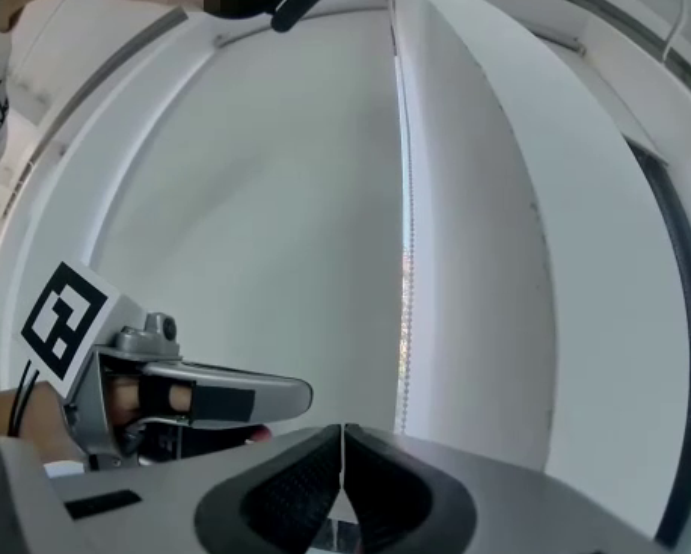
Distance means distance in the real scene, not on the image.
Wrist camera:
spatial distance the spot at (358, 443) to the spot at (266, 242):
29.7 cm
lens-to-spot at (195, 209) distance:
37.2 cm
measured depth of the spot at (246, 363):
26.7 cm
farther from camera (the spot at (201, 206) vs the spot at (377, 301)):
The spot at (201, 206)
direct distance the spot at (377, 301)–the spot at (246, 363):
18.5 cm
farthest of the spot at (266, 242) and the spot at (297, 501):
The spot at (266, 242)
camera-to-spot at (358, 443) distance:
7.7 cm
